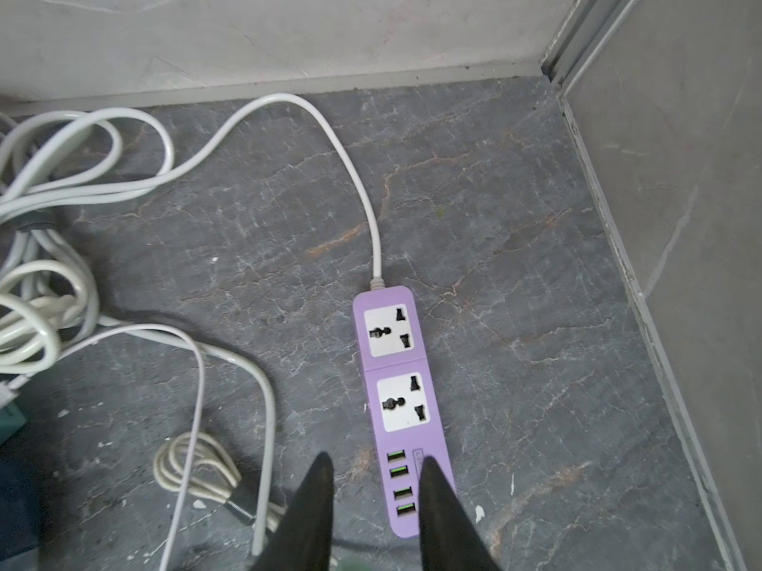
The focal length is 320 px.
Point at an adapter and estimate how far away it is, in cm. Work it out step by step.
Pixel: (391, 343)
Endpoints: (371, 417), (436, 404)
Apparent size = √((436 − 371)² + (417 − 404)²) = 66 px
Real size ≈ 4.8 cm
Depth = focal length × real size ÷ apparent size = 320 × 4.8 ÷ 66 = 23.3 cm
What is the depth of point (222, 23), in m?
0.291
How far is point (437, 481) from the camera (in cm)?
7.4
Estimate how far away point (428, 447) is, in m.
0.226
